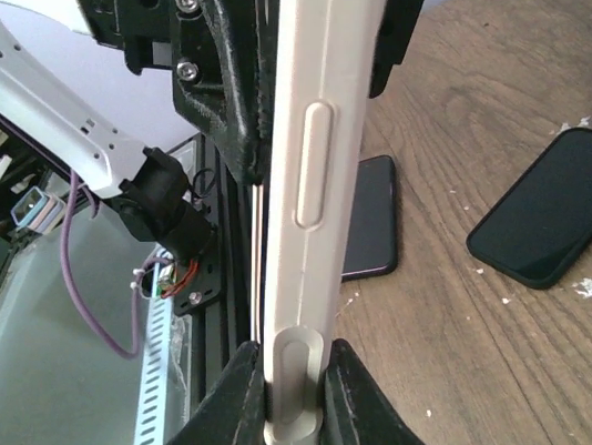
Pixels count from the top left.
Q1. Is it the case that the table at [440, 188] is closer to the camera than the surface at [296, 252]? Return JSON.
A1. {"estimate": false}

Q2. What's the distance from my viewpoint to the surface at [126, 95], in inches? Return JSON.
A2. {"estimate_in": 29.1}

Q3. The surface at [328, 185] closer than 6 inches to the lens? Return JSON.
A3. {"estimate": true}

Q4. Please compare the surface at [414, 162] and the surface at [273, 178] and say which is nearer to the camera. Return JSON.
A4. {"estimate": "surface at [273, 178]"}

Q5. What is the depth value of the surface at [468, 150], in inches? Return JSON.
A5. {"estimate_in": 17.5}

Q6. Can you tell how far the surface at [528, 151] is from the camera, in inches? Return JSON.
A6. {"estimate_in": 16.0}

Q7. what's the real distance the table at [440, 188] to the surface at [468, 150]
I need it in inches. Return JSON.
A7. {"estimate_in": 2.1}

